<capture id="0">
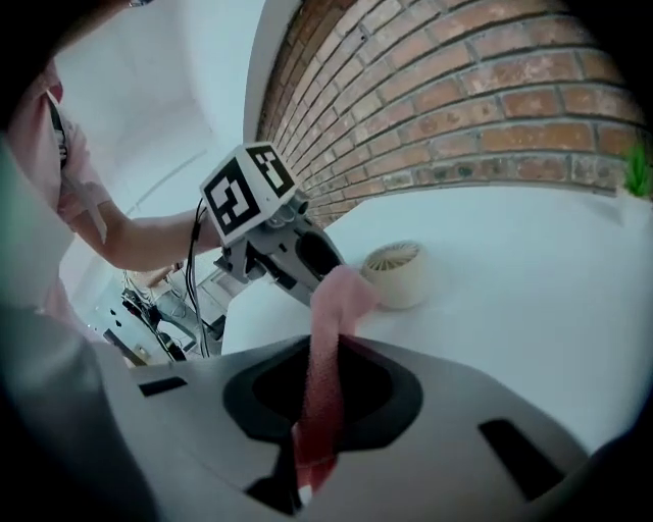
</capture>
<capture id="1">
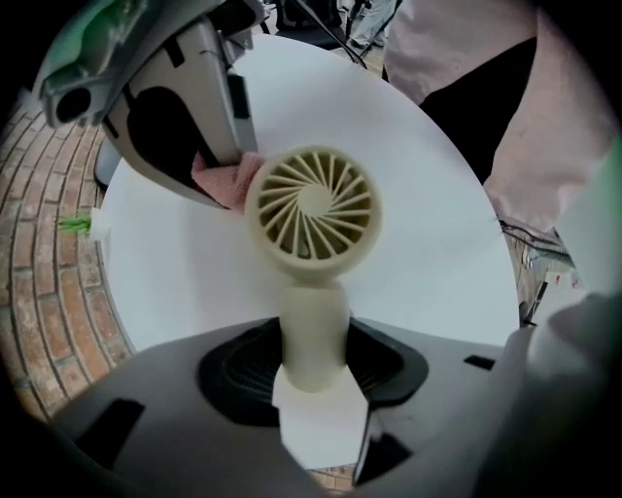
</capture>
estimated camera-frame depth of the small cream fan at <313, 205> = 0.084 meters
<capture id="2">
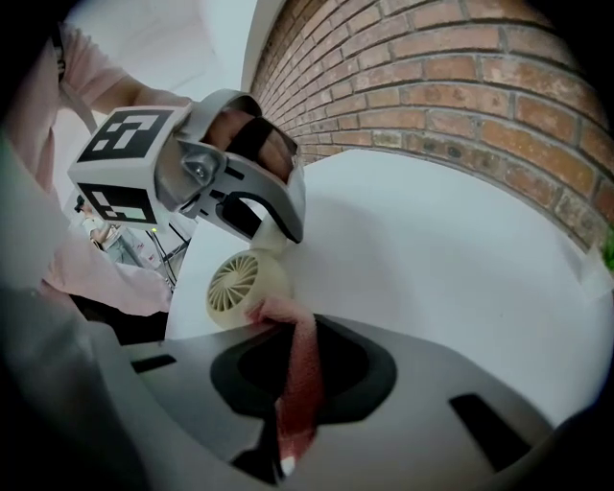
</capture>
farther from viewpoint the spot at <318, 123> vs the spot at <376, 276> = the spot at <318, 123>
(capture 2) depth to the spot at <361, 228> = 0.173 meters
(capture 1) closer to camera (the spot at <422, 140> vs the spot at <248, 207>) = the spot at <248, 207>
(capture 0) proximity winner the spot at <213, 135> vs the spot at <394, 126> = the spot at <394, 126>
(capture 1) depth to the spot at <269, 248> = 0.065 meters
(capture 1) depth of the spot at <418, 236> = 0.103 meters
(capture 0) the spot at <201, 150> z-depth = 1.484 meters
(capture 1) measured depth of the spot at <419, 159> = 0.100 meters
